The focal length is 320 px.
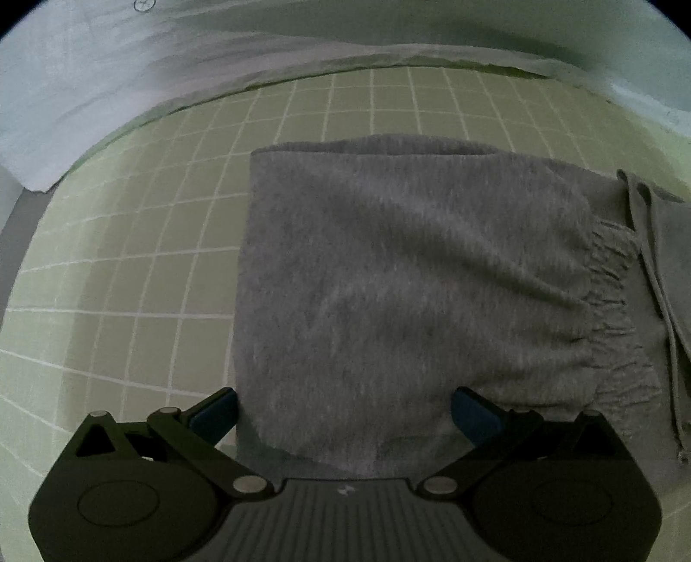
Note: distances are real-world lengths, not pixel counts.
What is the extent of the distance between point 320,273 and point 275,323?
3.1cm

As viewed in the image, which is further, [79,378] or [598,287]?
[79,378]

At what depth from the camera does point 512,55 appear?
24.3 cm

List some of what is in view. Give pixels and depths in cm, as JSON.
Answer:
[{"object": "green checked sheet", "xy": [129, 259], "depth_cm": 19.6}, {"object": "grey knit garment", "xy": [410, 276], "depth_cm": 13.9}]

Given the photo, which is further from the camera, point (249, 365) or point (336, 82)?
point (336, 82)

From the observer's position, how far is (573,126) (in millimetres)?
221

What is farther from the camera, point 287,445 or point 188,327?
point 188,327

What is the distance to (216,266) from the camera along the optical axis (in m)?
0.18

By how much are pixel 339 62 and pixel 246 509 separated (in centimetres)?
35.1

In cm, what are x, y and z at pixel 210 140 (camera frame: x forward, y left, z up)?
(23.6, 12.2, 14.6)

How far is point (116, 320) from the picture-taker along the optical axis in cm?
17.8

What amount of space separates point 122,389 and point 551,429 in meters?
0.22

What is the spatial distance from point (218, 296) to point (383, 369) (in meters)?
0.11

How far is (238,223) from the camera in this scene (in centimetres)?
19.6

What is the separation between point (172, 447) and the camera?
0.07 meters

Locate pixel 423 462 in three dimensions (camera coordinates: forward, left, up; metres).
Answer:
(0.121, -0.031, -0.065)

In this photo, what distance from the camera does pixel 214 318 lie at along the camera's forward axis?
0.17 m

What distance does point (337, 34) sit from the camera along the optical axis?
0.830 ft
